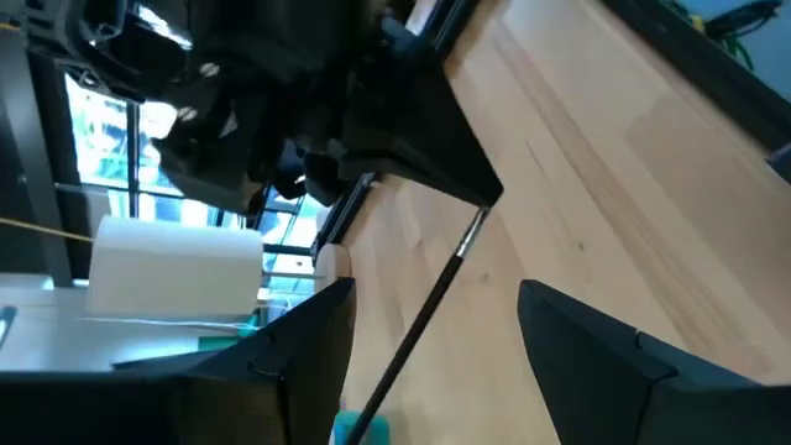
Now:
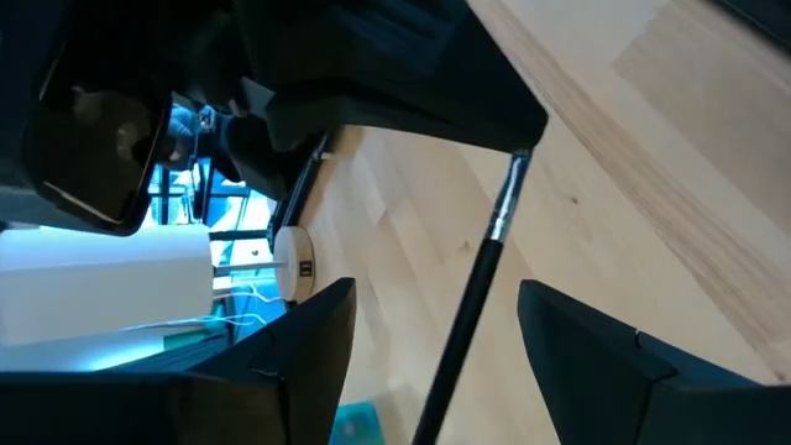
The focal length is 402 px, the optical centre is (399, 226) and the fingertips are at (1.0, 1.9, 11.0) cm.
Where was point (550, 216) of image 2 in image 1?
[560, 257]
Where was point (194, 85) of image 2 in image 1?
[302, 134]
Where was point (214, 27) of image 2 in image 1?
[320, 112]
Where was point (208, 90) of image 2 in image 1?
[310, 142]
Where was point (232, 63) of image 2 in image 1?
[330, 132]
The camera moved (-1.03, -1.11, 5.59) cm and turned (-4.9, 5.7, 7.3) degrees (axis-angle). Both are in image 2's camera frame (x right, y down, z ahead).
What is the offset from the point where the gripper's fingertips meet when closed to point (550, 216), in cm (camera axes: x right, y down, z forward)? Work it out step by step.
In image 1: (560, 257)
Lens distortion: small
Without the rotation = (560, 257) rotated by (4.9, -5.7, -7.3) degrees = (516, 205)
Shift in x = 516 − 550 = -34 px
Pixels from centre = 516 − 399 = 117 px
Depth = (focal length × move right − pixels from centre × move ahead) / shift = (402 × (-1.03) − 117 × 5.59) / (-34) = (-414.06 − 654.03) / (-34) = -1068.09 / (-34) = 31.4 cm
Right of the camera = (x − centre x) × depth / focal length = (550 − 399) × 31.4 / 402 = 11.8 cm
Down from the camera = (y − centre y) × depth / focal length = (216 − 226) × 31.4 / 402 = -0.8 cm
From the fingertips = (right, down, depth) − fingertips = (11.8, -0.8, 31.4) − (1.0, 1.9, 11.0) = (10.8, -2.7, 20.4) cm
If I closed now, would that point be between the fingertips? no
